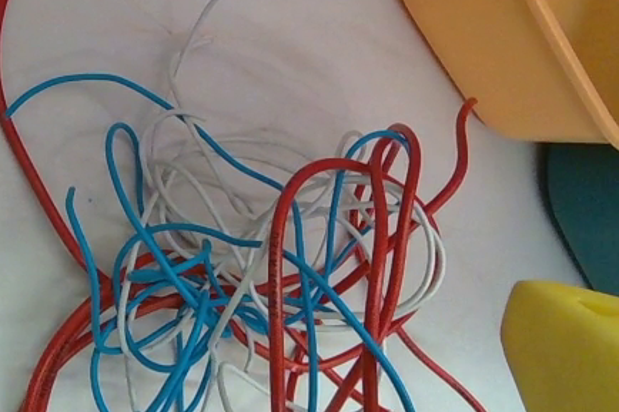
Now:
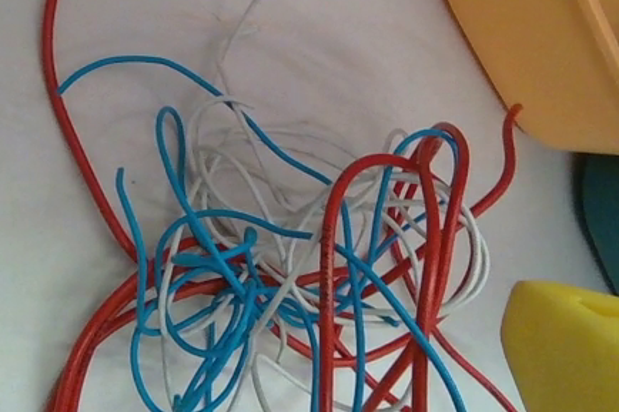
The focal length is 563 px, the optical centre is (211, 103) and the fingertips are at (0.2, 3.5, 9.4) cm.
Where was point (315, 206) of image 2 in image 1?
[273, 214]
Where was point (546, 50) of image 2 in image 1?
[498, 43]
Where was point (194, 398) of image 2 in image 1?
out of view
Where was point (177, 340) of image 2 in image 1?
[139, 357]
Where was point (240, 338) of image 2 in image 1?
[193, 352]
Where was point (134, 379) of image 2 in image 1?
[95, 400]
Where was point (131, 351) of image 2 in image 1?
[91, 371]
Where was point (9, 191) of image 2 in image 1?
out of view
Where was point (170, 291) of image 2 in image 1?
[130, 308]
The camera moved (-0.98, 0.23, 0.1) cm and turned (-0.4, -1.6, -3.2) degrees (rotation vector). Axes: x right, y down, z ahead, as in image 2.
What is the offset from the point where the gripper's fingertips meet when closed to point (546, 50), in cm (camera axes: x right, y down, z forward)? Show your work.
Same point in image 1: (498, 43)
Lens distortion: small
Without the rotation = (498, 43) rotated by (0.4, 1.6, 3.2) degrees = (521, 55)
Disparity in x = 521 − 546 = -25 px
Pixels from centre = 521 − 211 = 310 px
Depth = (focal length × move right − pixels from centre × move ahead) / disparity = (563 × (-0.98) − 310 × 0.1) / (-25) = (-551.74 − 31) / (-25) = -582.74 / (-25) = 23.3 cm
Right of the camera = (x − centre x) × depth / focal length = (546 − 211) × 23.3 / 563 = 13.9 cm
Down from the camera = (y − centre y) × depth / focal length = (50 − 103) × 23.3 / 563 = -2.2 cm
From the fingertips = (right, down, depth) − fingertips = (13.9, -2.2, 23.3) − (0.2, 3.5, 9.4) = (13.7, -5.7, 13.9) cm
Is that point where the fingertips would close? no
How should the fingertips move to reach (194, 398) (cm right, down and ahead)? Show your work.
Same point in image 1: out of view, so can't triangulate
Estimated depth ≈ 15.2 cm
Right of the camera = (x − centre x) × depth / focal length = (194 − 211) × 15.2 / 563 = -0.5 cm
Down from the camera = (y − centre y) × depth / focal length = (398 − 103) × 15.2 / 563 = 8.0 cm
From the fingertips = (right, down, depth) − fingertips = (-0.5, 8.0, 15.2) − (0.2, 3.5, 9.4) = (-0.7, 4.5, 5.8) cm
Is that point where the fingertips would close? no
